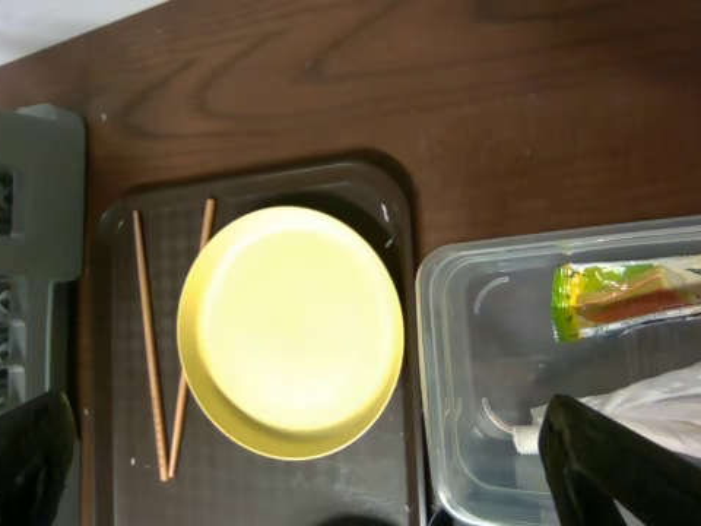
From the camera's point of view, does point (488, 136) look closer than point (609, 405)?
No

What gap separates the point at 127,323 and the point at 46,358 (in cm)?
7.9

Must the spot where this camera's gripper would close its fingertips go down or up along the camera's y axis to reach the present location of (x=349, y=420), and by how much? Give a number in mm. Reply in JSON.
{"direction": "down", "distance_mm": 79}

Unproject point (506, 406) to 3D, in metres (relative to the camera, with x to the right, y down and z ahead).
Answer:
(0.099, 0.093, 0.317)

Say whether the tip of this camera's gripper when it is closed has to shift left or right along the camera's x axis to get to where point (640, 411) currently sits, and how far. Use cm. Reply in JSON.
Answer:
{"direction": "right", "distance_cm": 16.3}

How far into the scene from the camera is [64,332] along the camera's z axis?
17.21 inches

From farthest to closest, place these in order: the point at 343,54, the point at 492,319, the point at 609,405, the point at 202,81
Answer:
1. the point at 202,81
2. the point at 343,54
3. the point at 492,319
4. the point at 609,405

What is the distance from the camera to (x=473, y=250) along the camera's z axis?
320 millimetres

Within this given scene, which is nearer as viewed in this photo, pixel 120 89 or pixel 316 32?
pixel 316 32

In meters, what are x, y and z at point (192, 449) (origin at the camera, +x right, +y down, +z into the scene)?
(-0.134, 0.158, 0.390)

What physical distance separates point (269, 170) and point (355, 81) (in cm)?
9.7

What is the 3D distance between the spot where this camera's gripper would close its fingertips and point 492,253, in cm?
24.9

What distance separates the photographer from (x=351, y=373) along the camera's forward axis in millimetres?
349

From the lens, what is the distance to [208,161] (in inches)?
15.95

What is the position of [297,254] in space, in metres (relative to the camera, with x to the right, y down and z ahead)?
(-0.042, -0.006, 0.369)

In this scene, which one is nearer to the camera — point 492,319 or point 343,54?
point 492,319

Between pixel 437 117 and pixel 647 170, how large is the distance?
0.133 m

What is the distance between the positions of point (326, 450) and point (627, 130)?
0.939 feet

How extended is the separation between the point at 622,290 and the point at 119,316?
15.63 inches

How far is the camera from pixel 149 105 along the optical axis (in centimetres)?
43.0

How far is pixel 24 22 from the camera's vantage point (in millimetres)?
440

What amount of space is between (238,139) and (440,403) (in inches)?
10.33

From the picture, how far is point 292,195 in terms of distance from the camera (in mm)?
373

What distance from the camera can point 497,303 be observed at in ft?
1.057

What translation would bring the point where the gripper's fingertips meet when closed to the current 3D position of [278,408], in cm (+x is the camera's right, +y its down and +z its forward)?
(-4.7, 7.9, 27.3)

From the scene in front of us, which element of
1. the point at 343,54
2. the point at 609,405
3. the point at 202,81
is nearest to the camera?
the point at 609,405

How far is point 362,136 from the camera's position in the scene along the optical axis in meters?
0.362
